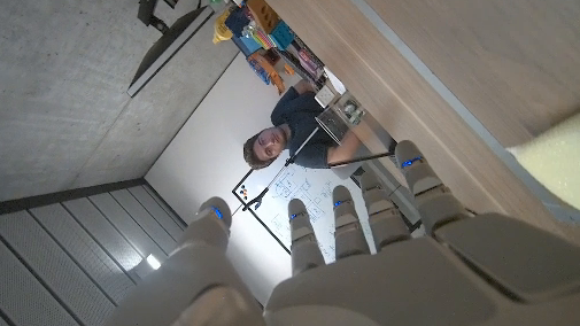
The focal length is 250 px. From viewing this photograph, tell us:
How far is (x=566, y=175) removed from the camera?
160mm

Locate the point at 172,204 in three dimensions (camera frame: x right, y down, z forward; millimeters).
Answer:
(-1155, 386, 2435)

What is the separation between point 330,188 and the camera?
6.661ft

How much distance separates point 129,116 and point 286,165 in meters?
1.140

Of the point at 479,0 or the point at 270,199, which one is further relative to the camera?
the point at 270,199

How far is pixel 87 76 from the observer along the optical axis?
4.171 feet

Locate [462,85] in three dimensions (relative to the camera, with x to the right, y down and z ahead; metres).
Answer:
(0.142, -0.057, 0.222)

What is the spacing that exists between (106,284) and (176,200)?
1040mm

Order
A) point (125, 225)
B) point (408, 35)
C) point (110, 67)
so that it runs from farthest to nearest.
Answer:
point (125, 225) → point (110, 67) → point (408, 35)

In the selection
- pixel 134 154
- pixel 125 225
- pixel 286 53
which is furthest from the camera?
pixel 134 154

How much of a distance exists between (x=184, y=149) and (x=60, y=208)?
3.346 ft

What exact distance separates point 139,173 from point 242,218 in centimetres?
104.0

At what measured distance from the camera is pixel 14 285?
110.4 centimetres

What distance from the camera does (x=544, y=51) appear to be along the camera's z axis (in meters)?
0.145

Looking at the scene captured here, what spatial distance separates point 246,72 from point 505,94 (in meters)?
2.273

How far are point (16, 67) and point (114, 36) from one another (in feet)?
1.320

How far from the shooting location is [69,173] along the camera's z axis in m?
1.610

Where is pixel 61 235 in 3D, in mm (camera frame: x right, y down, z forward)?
(-1376, 405, 1449)

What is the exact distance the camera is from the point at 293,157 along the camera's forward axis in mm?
1424

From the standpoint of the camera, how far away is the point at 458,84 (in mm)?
225

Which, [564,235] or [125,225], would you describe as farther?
[125,225]

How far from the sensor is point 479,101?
219mm

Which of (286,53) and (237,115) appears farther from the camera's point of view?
(237,115)
